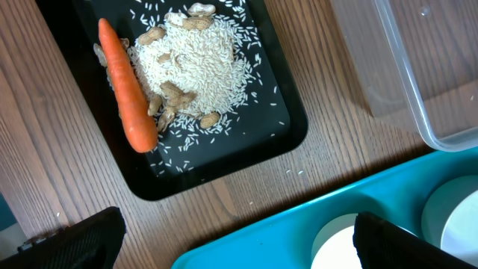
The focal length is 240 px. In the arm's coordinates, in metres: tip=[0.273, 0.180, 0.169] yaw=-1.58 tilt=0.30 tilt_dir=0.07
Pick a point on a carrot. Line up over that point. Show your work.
Carrot: pixel (138, 122)
Where the gripper would land: (242, 142)
Offset right in the image ≈ -0.103 m
Offset up in the image ≈ 0.023 m
Image right, in the arm's axes = (cos(yaw), sin(yaw)) = (cos(-1.58), sin(-1.58)) = (-0.009, -1.000)
Image up, in the arm's axes = (-sin(yaw), cos(yaw)) = (1.000, -0.009)
Move = offset right × image right + offset up × image up = -0.103 × (-0.009, -1.000) + 0.023 × (1.000, -0.009) = (0.024, 0.103) m
Target = tip + move = (0.273, 0.180) + (0.024, 0.103) = (0.297, 0.283) m
Distance to move = √(0.024² + 0.103²) = 0.106 m
Lined up already (within 0.02 m)? 0.106 ≥ 0.02, so no
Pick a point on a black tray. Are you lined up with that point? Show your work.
Black tray: pixel (240, 149)
Where the gripper would land: (242, 142)
Offset right in the image ≈ -0.003 m
Offset up in the image ≈ -0.009 m
Image right, in the arm's axes = (cos(yaw), sin(yaw)) = (cos(-1.58), sin(-1.58)) = (-0.009, -1.000)
Image up, in the arm's axes = (-sin(yaw), cos(yaw)) = (1.000, -0.009)
Move = offset right × image right + offset up × image up = -0.003 × (-0.009, -1.000) + (-0.009) × (1.000, -0.009) = (-0.009, 0.003) m
Target = tip + move = (0.273, 0.180) + (-0.009, 0.003) = (0.264, 0.183) m
Distance to move = √((-0.009)² + 0.003²) = 0.009 m
Lined up (within 0.02 m)? 0.009 < 0.02, so yes
